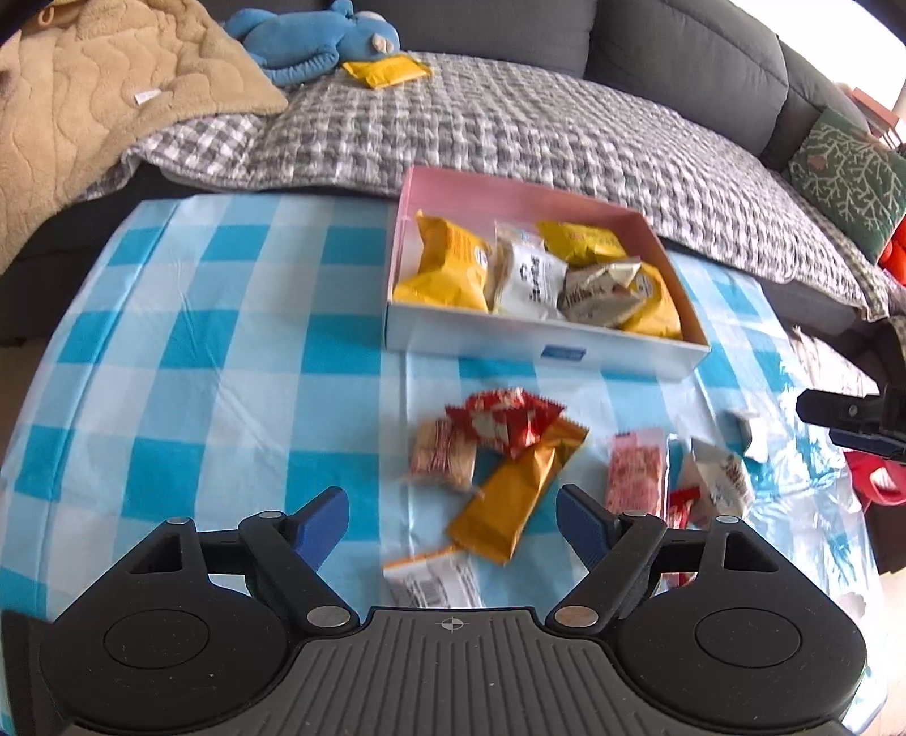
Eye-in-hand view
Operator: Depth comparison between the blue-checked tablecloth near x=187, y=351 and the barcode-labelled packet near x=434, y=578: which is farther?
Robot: The farther one is the blue-checked tablecloth.
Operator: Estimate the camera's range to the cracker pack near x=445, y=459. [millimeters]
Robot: 235 mm from the camera.
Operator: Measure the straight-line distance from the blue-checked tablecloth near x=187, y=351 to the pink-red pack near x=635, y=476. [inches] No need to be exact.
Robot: Just about 12 in.
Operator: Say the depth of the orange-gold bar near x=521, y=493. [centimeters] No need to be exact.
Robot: Maybe 24 cm.
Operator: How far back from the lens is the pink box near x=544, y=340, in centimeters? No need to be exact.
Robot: 28 cm or so.
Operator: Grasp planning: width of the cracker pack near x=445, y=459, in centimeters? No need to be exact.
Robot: My estimate is 4 cm.
